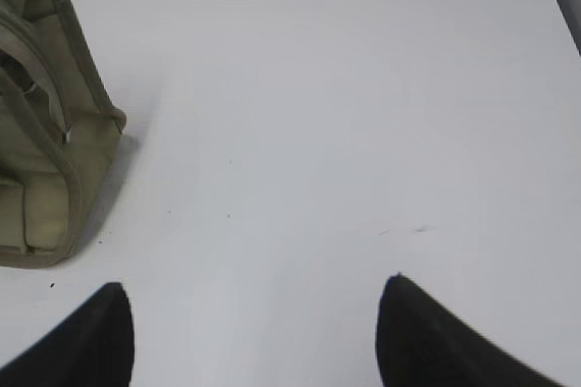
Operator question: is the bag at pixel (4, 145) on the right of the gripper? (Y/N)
N
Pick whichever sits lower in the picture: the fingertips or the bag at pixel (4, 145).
the fingertips
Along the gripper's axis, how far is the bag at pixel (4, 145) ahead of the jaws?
0.211 m
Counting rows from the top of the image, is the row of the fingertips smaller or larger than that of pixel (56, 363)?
smaller
